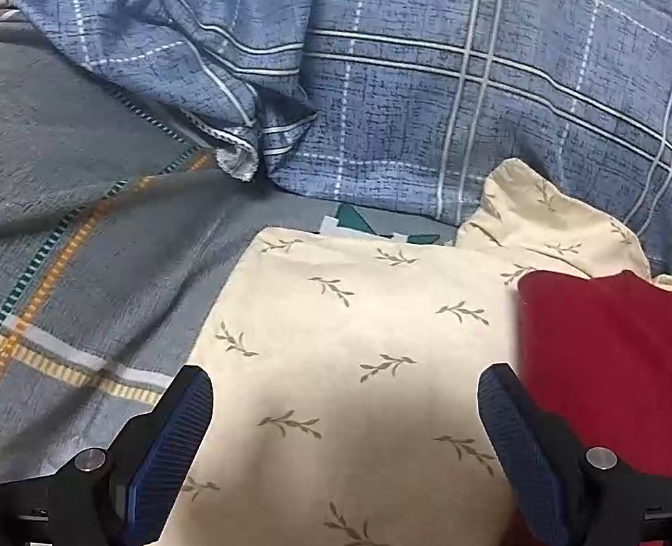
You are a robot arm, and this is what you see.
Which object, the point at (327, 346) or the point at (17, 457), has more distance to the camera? The point at (327, 346) is the farther one.
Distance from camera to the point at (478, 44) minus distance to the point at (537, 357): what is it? Around 58 mm deeper.
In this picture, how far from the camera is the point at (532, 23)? The point at (532, 23) sits about 220 mm away.
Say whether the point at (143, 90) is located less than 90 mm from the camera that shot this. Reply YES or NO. NO
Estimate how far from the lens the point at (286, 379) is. Close to 192 mm.
